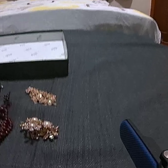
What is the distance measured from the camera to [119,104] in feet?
0.781

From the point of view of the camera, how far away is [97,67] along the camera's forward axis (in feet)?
1.089

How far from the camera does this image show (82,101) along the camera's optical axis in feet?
0.785

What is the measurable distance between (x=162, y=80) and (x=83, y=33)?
36.7 centimetres

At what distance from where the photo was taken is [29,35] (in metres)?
0.437

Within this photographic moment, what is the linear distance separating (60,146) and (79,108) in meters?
0.071

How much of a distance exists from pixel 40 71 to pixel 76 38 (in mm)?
271

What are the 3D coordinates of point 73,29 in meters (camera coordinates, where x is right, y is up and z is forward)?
(-0.042, 0.233, 0.635)

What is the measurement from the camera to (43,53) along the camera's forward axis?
37.9 centimetres

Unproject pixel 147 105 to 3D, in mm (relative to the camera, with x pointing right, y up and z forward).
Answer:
(107, -35, 238)

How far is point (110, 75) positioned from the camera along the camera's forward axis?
0.308 m

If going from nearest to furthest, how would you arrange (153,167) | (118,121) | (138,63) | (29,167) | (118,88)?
(153,167), (29,167), (118,121), (118,88), (138,63)

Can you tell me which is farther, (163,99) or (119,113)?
(163,99)

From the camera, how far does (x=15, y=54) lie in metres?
0.372

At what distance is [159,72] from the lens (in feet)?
1.080

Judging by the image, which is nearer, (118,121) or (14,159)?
(14,159)

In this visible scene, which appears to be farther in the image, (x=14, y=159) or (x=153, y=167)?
(x=14, y=159)

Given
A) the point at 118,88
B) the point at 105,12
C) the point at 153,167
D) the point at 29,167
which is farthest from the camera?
the point at 105,12

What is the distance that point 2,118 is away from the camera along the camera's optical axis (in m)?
0.192

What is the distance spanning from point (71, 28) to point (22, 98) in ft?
1.641

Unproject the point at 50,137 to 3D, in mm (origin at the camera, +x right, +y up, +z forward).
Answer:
(-39, -66, 176)

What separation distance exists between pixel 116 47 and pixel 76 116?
290 mm

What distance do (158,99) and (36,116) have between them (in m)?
0.205
